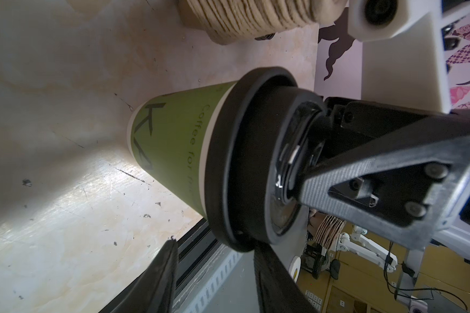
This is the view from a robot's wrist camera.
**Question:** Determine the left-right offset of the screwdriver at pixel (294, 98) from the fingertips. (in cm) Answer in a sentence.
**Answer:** I don't see the screwdriver anywhere in the frame.

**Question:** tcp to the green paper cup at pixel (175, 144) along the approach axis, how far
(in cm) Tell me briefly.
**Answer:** 2.1 cm along the approach axis.

